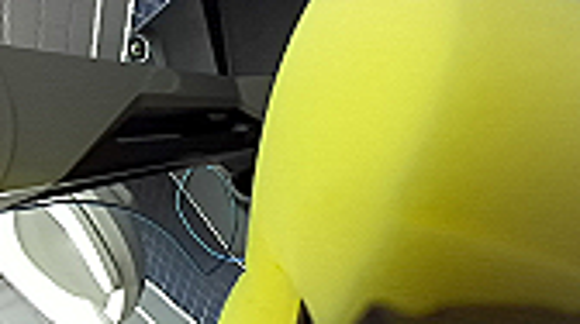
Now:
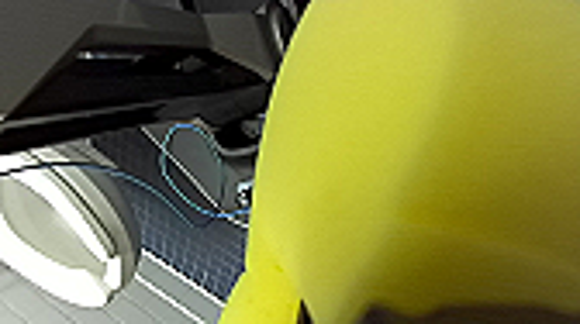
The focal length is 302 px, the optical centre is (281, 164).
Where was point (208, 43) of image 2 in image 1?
[239, 103]
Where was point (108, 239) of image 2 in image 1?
[115, 270]
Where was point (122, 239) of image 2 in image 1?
[129, 270]
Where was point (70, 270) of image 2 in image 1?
[73, 298]
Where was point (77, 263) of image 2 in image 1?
[81, 291]
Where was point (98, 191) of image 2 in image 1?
[113, 221]
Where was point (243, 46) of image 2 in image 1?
hidden
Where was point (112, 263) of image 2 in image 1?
[115, 295]
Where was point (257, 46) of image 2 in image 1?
hidden
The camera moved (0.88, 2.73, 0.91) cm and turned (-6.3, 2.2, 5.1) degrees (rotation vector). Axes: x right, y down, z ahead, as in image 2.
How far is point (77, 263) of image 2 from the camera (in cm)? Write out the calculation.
In image 1: (81, 291)
Lens distortion: small
Without the rotation = (81, 291) rotated by (6.3, -2.2, -5.1) degrees = (83, 273)
Parallax in y = 273 - 263 = 10 px
Pixels from centre = 273 - 164 = 109 px
Depth = (focal length · move down - pixels from centre · move ahead) / parallax = (302 · 2.73 - 109 · 0.91) / 10 = (824.46 - 99.19) / 10 = 725.27 / 10 = 72.5 cm
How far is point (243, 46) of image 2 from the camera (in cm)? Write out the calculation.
In image 1: hidden, so can't triangulate
Depth by eye ≈ 32.6 cm
